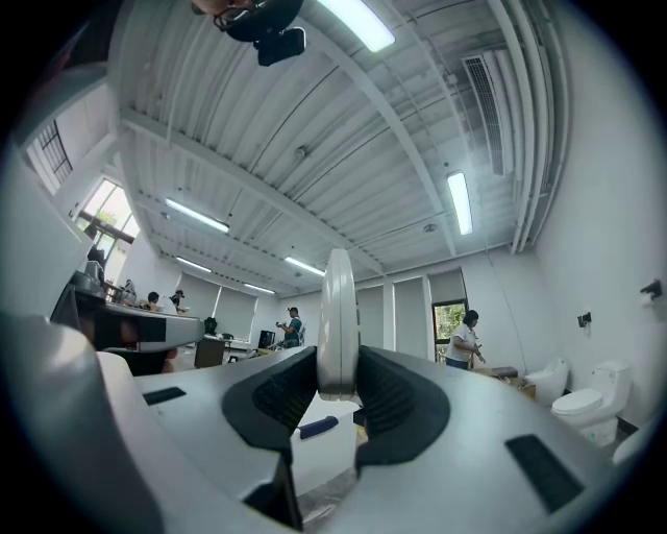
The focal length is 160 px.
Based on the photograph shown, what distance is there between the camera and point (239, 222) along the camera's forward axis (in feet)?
9.67

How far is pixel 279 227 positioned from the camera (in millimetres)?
3060

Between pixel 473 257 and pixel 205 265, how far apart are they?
8232mm

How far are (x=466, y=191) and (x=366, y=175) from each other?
4.192ft

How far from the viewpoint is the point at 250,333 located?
6.12 metres

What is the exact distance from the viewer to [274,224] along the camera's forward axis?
2984mm

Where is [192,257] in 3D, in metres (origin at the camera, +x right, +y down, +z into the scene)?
(-5.197, -0.466, 4.490)

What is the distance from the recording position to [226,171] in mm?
1666

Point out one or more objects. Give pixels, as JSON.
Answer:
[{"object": "remote control", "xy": [338, 313]}]

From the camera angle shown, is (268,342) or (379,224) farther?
(268,342)

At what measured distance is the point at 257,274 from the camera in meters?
5.79

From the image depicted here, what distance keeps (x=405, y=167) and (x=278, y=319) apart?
23.110 feet

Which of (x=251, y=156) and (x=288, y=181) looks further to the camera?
(x=288, y=181)

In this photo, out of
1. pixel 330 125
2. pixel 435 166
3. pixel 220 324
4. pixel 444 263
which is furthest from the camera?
pixel 220 324

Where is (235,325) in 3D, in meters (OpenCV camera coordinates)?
(-4.374, 2.390, 5.875)

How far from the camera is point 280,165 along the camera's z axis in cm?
182.2

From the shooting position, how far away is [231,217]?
9.166ft

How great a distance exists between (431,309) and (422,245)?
4.964ft
